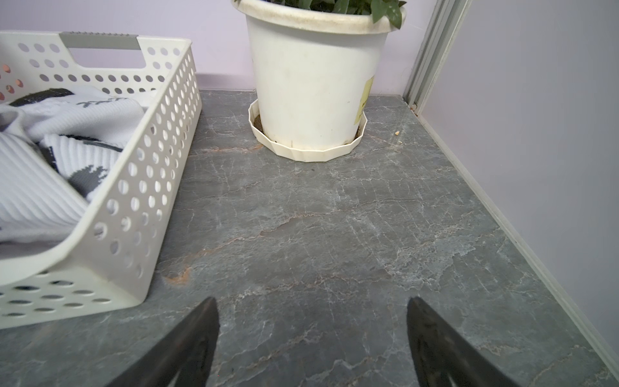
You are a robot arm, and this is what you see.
Forward gap along the gripper's pointing direction between gripper tips and the white basket at pixel (91, 276)? [centimetres] Answer: 2.1 cm.
If I wanted my jaws lined up with the white basket at pixel (91, 276), how far would I slide sideways? [centimetres] Answer: 11.8 cm left.
